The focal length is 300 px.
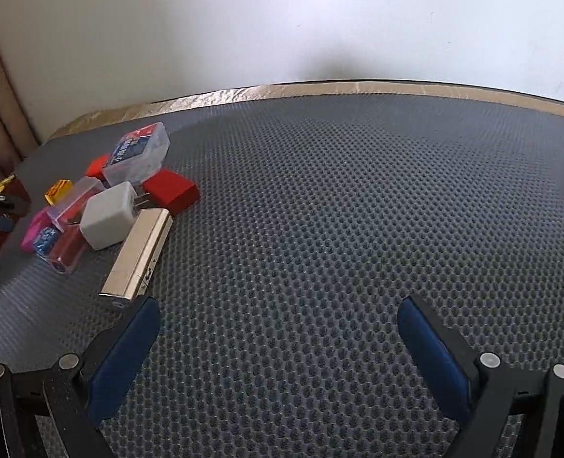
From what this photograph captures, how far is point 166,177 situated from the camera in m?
0.268

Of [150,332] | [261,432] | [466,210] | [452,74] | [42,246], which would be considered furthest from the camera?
[452,74]

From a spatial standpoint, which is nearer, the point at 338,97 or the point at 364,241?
the point at 364,241

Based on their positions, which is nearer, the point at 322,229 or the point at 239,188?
the point at 322,229

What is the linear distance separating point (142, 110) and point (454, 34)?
56.6 centimetres

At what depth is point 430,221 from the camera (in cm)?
18.3

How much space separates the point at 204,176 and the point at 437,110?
10.26 inches

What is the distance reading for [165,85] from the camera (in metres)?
0.508

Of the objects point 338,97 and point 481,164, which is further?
point 338,97

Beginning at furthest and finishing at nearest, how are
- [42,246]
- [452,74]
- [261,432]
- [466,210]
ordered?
1. [452,74]
2. [42,246]
3. [466,210]
4. [261,432]

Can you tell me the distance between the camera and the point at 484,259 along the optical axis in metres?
0.155

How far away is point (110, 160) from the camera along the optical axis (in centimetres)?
28.0

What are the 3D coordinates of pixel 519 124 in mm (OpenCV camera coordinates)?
(270, -112, 241)

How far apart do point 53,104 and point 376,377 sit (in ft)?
3.168

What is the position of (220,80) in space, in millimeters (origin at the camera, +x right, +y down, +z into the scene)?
(-110, -262, 473)

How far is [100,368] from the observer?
0.063 m

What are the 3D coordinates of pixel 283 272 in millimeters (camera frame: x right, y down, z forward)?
(1, 27, 181)

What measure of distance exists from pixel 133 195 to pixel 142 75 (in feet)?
1.315

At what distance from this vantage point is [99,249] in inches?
9.07

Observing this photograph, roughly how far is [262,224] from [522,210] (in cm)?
20.0

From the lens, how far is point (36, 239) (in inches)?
9.35

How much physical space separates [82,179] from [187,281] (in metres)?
0.231

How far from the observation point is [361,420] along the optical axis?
11.3 centimetres
